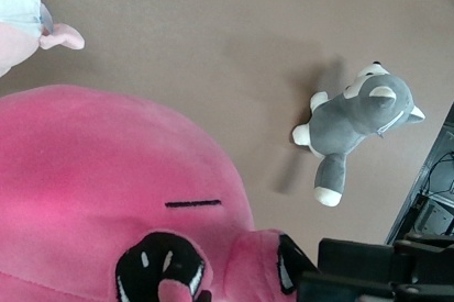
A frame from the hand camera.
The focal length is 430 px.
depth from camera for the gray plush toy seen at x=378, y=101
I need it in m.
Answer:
0.70 metres
